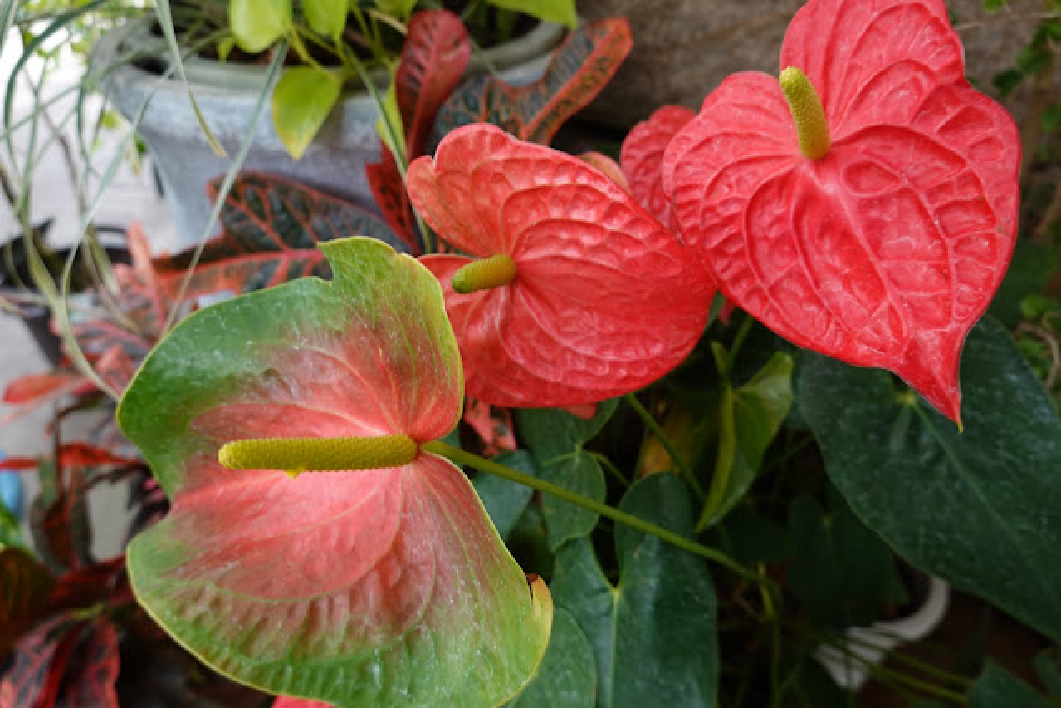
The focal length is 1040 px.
true width of the red anthurium flower at [553, 273]: 10.1 centimetres
the pink and green anthurium flower at [311, 527] span across: 12.9 centimetres
the pink and green anthurium flower at [311, 527] vs the green leaf at [746, 434] nearer: the pink and green anthurium flower
